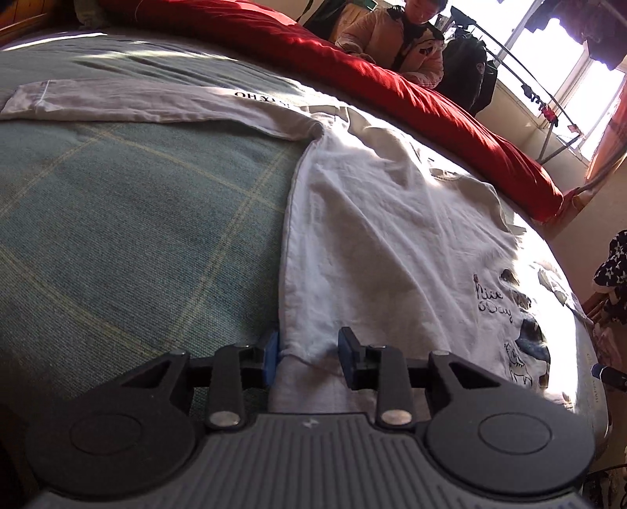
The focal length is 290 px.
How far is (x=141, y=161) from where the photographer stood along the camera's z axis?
0.192 metres

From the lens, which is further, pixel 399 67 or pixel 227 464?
pixel 399 67

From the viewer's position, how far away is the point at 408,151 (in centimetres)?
41.4

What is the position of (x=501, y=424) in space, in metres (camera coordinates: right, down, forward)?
(0.044, 0.037, 0.050)

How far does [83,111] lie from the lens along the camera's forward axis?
0.630 feet

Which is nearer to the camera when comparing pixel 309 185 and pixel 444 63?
pixel 309 185

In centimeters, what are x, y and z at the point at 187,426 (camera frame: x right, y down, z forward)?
(-2.7, 3.6, 5.4)

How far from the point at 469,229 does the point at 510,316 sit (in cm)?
14.5

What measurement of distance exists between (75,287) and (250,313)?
0.329ft

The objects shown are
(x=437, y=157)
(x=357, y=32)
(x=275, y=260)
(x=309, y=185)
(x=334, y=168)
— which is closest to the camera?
(x=275, y=260)

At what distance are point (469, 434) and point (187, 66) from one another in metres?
0.561

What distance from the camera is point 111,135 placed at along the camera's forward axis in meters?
0.197

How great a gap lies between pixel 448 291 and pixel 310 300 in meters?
0.157

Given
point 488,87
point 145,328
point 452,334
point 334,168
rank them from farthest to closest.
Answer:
point 488,87 → point 334,168 → point 452,334 → point 145,328

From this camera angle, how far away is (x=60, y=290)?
0.363 ft

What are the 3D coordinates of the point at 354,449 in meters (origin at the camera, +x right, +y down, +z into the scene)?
(0.009, 0.038, 0.051)

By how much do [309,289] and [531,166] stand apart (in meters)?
1.126

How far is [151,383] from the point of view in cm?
7.4

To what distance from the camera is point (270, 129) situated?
1.023 ft

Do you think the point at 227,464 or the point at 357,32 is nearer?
the point at 227,464

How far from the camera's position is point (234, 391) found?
0.071 metres

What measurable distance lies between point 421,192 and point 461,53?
1611mm

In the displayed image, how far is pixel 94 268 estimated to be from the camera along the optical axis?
12.8cm
